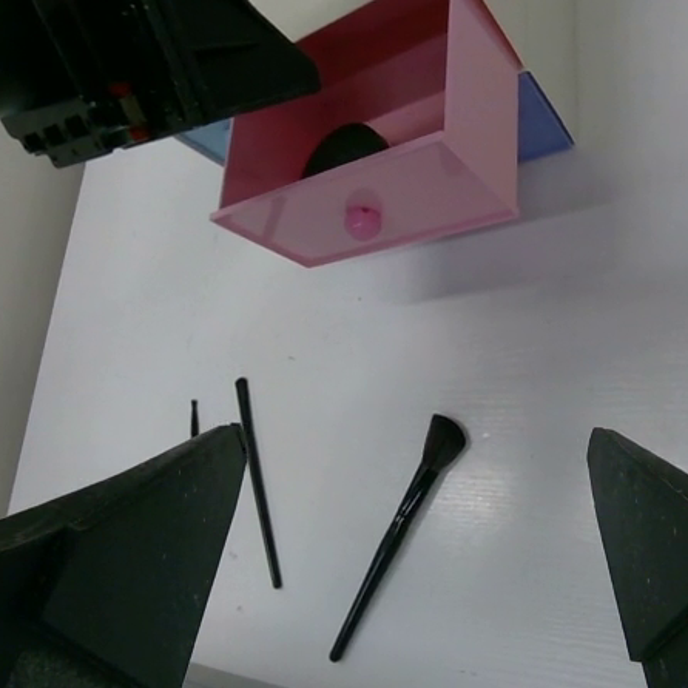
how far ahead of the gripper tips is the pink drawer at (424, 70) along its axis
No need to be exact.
272 mm
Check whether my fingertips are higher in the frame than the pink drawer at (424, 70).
no
